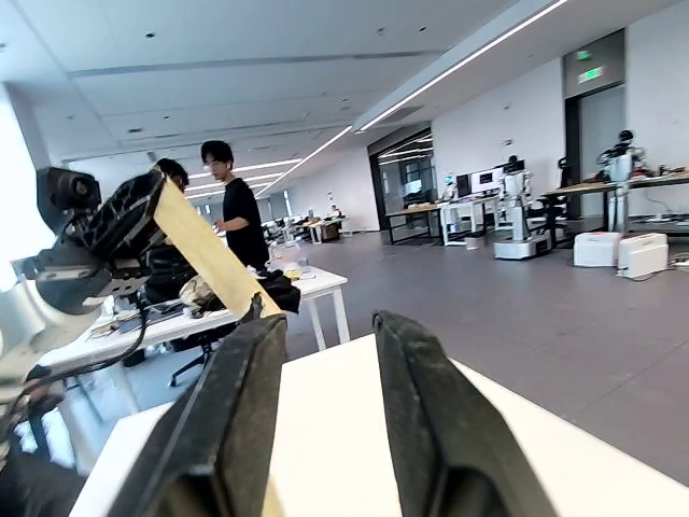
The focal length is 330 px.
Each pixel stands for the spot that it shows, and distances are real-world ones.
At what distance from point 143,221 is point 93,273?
0.209 feet

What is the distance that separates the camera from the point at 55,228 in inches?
10.22

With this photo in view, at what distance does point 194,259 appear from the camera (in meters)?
0.231

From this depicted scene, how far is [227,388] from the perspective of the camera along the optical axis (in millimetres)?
63

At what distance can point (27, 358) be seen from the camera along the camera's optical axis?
28.2 cm

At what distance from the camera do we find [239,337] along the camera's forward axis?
0.251 feet

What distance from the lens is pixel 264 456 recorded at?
7.1 centimetres

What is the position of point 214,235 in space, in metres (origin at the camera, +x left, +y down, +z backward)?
(0.087, -0.037, -0.231)

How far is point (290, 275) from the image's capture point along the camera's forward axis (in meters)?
1.466

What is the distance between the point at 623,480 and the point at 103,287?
1.746ft

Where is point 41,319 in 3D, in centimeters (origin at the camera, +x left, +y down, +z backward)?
(24.0, 2.5, -26.3)

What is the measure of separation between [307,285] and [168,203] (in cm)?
111.4

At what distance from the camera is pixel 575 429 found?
1.364 ft

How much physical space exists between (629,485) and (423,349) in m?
0.425

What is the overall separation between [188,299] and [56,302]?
103.6 cm

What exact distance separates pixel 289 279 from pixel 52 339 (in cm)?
103.7

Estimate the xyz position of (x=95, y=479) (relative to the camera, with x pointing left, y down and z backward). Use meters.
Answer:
(0.407, 0.321, -0.544)

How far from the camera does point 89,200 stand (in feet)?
0.895
